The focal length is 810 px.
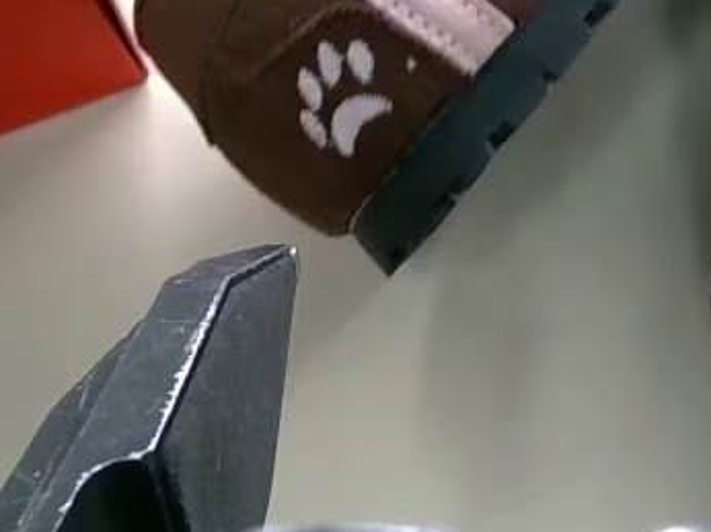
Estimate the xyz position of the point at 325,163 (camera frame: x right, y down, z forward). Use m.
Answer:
(-0.005, -0.017, 0.133)

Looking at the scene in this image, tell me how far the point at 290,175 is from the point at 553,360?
6.8 cm

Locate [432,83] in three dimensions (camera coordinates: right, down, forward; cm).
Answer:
(1.2, -2.8, 12.4)

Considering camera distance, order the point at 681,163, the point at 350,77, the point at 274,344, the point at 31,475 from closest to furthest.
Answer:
the point at 31,475
the point at 274,344
the point at 350,77
the point at 681,163

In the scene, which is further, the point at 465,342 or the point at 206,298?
the point at 465,342

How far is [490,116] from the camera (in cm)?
12.5

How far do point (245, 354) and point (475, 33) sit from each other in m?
0.067

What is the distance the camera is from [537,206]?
17.5 centimetres

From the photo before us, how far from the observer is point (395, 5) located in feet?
0.402

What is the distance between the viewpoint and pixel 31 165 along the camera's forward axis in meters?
0.185

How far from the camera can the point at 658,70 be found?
0.181 metres

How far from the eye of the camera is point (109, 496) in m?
0.062

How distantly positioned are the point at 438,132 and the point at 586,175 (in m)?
0.064

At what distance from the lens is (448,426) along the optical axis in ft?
0.533

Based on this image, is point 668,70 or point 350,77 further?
point 668,70

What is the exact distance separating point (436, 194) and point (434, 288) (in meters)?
0.046

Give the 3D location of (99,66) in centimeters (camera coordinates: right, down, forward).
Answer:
(-5.3, -4.2, 17.5)

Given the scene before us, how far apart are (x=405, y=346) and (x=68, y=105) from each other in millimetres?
91

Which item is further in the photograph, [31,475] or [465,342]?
[465,342]

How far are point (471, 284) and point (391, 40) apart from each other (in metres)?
0.064

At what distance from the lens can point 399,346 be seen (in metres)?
0.168

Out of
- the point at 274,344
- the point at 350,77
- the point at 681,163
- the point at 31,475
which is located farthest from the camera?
the point at 681,163

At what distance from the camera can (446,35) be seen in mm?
122
